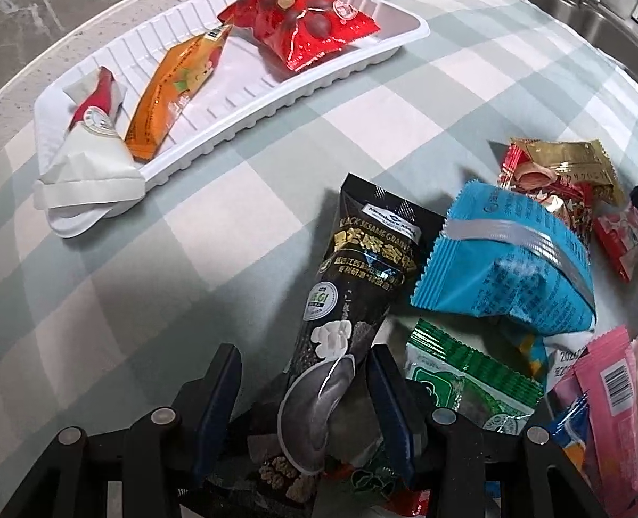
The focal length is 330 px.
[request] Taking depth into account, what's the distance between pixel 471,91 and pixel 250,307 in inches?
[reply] 8.2
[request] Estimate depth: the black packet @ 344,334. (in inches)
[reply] 4.2
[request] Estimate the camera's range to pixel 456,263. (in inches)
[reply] 3.9
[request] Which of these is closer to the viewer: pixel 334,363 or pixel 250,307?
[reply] pixel 334,363
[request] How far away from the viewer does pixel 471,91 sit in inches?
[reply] 7.8
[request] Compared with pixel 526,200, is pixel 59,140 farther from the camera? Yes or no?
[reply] yes
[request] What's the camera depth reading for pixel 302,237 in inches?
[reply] 6.1
